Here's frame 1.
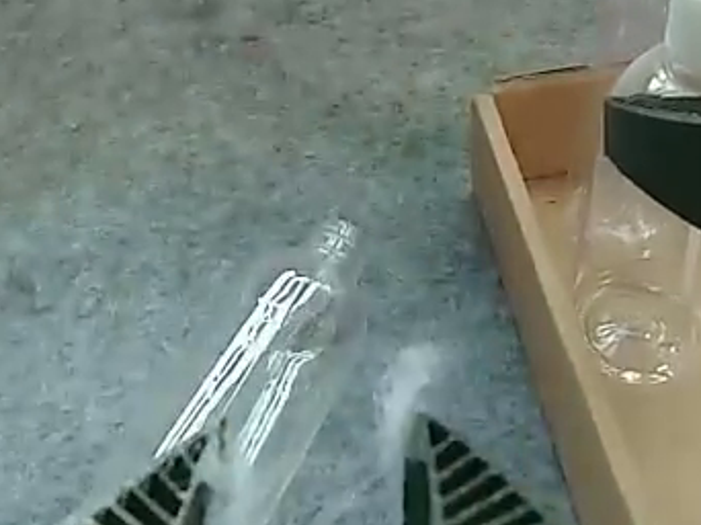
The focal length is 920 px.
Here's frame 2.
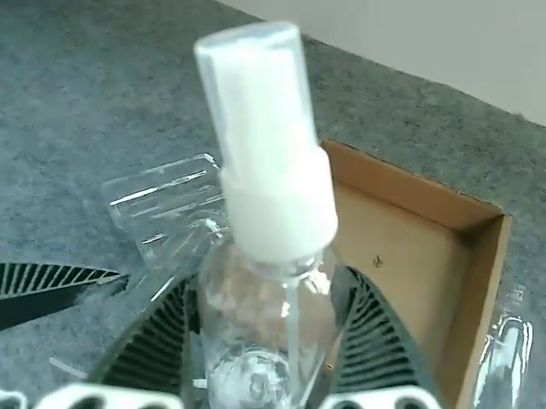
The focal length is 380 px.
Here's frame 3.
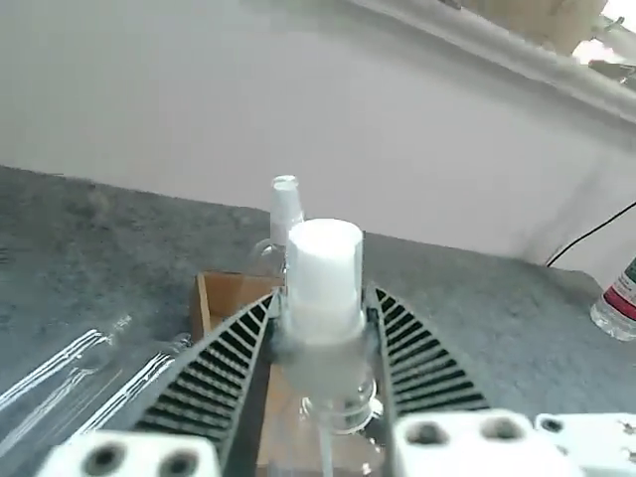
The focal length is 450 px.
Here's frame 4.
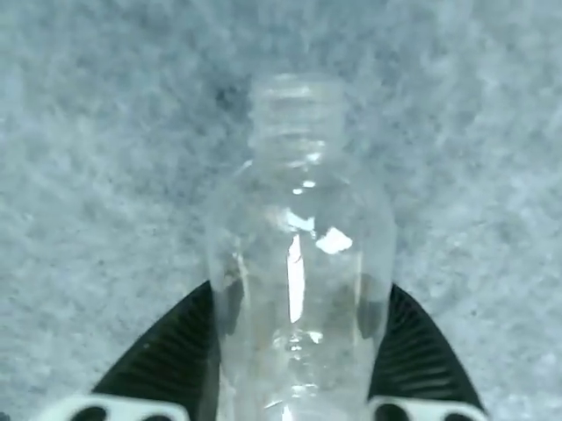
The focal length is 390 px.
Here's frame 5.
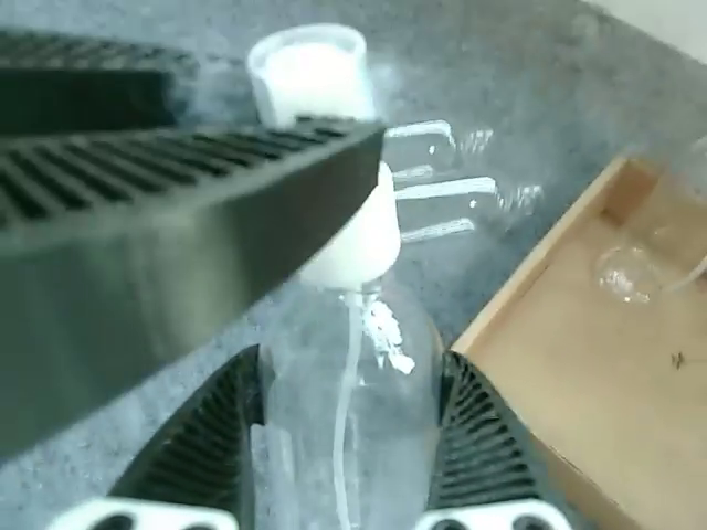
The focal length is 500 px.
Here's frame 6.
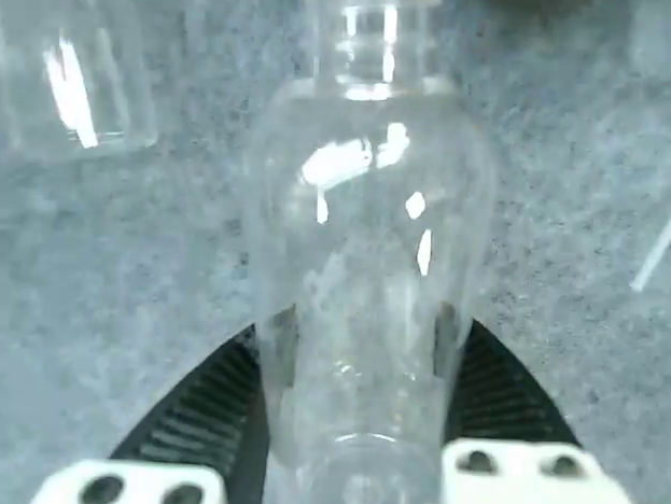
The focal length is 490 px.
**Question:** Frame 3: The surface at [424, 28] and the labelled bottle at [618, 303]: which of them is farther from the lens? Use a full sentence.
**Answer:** Seen from the camera, of the surface at [424, 28] and the labelled bottle at [618, 303] the further one is the labelled bottle at [618, 303].

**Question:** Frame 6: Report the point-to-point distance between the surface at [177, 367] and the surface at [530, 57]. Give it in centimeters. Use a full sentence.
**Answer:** In the real scene, the surface at [177, 367] and the surface at [530, 57] are separated by 16.5 centimetres, point to point.

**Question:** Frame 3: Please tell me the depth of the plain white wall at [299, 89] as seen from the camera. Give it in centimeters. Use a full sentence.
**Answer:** Looking through the camera, the plain white wall at [299, 89] is about 49.7 centimetres away.

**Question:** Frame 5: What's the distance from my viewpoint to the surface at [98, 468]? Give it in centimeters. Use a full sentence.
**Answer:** From where the picture was taken, the surface at [98, 468] is about 21.8 centimetres away.

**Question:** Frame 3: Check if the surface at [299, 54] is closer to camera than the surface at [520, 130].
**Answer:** yes

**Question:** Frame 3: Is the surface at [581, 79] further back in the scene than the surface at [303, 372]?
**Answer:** yes

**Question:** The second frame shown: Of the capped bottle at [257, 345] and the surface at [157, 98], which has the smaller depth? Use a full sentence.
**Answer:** Out of the capped bottle at [257, 345] and the surface at [157, 98], closest to the camera is the capped bottle at [257, 345].

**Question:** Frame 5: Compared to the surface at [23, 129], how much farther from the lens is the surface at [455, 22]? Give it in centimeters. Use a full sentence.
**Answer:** Along the viewing axis, the surface at [455, 22] lies beyond the surface at [23, 129] by 30.7 centimetres.

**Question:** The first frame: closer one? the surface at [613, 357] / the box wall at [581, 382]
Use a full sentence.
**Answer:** Looking at the surface at [613, 357] and the box wall at [581, 382], what sits nearer the lens is the box wall at [581, 382].

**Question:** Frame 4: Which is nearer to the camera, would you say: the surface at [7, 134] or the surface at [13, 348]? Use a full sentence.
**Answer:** Between the surface at [13, 348] and the surface at [7, 134], the nearer to the camera turns out to be the surface at [7, 134].

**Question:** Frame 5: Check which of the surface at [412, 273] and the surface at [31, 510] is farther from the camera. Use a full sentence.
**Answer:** Depth comparison of the surface at [412, 273] and the surface at [31, 510]: the farther is the surface at [412, 273].

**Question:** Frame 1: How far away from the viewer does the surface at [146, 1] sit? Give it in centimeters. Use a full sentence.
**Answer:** The camera is separated from the surface at [146, 1] by 39.9 centimetres.

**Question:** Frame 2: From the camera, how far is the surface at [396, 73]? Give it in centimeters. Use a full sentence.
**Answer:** The surface at [396, 73] lies at roughly 41.6 centimetres from the camera.

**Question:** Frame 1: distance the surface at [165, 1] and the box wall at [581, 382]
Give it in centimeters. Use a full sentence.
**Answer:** The 3D distance between the surface at [165, 1] and the box wall at [581, 382] comes to 26.1 centimetres.

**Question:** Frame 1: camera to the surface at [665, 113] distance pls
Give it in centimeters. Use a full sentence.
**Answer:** From the lens, the surface at [665, 113] is about 17.3 centimetres away.

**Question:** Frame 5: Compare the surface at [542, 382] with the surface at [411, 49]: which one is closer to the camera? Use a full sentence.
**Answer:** From the camera's viewpoint, the closer of the surface at [542, 382] and the surface at [411, 49] is the surface at [542, 382].

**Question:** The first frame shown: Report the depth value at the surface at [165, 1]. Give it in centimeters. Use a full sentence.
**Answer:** Relative to the camera, the surface at [165, 1] sits at a depth of 39.8 centimetres.

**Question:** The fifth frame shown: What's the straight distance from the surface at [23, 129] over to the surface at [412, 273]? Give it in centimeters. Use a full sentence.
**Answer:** Going straight from the surface at [23, 129] to the surface at [412, 273] covers 21.1 centimetres.

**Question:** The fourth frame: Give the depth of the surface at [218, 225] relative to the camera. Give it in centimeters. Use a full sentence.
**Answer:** The distance between the camera and the surface at [218, 225] comes out to 11.0 centimetres.

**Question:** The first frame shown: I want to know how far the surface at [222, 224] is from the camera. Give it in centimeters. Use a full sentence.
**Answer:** The estimated depth of the surface at [222, 224] from the camera is 31.5 centimetres.

